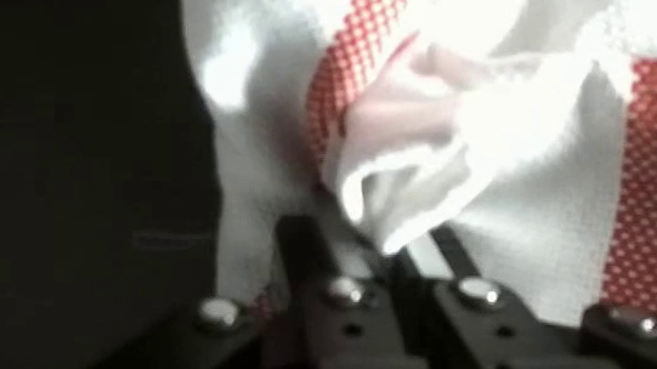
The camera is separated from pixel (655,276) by 17 cm.
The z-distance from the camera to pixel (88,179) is 17 cm.
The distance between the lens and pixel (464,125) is 15 cm.
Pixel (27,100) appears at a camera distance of 17 cm.
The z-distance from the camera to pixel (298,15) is 15 cm.
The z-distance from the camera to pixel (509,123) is 16 cm.
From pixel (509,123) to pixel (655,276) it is 4 cm.
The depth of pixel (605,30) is 16 cm.
